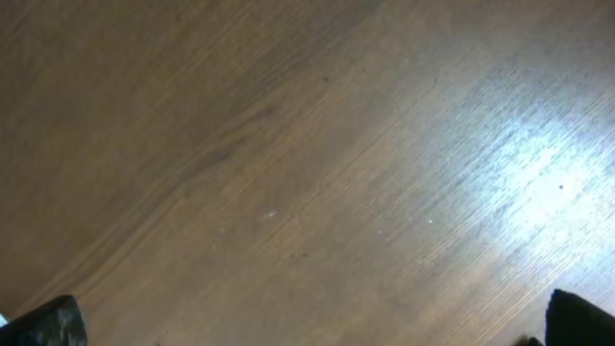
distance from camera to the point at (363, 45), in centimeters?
35 cm
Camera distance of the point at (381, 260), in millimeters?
386 mm
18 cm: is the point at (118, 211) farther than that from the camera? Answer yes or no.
yes
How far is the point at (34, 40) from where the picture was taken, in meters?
0.32 m
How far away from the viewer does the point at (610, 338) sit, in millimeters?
74 mm
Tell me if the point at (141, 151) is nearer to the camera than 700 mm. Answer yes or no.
yes
